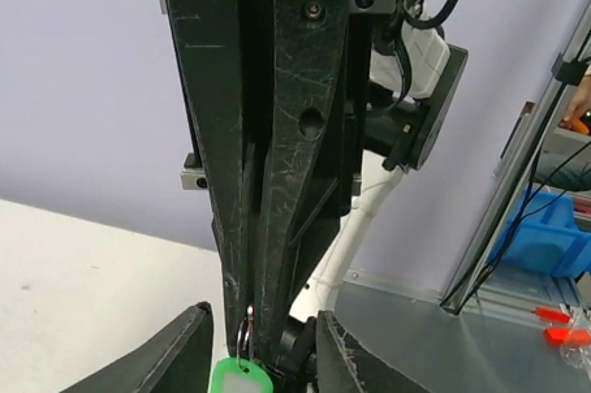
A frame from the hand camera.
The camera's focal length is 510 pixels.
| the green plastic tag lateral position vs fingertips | left: 0.7 centimetres |
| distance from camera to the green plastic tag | 17.4 centimetres |
